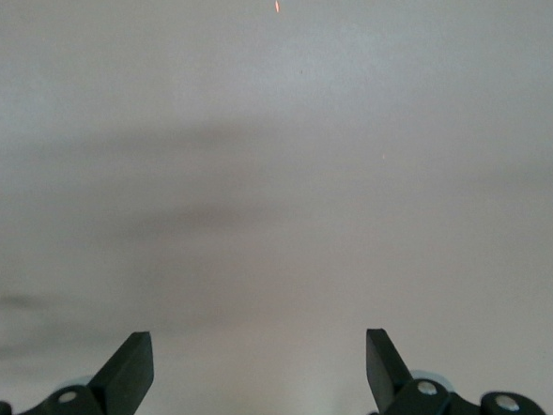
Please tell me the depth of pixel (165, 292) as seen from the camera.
53.0 centimeters
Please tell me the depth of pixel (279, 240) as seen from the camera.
51.2 centimeters
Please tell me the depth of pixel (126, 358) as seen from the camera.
12.8 centimeters
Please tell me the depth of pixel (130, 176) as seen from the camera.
48.0 centimeters
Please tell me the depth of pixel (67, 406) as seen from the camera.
10.1 centimeters
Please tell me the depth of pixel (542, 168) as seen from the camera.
49.1 centimeters
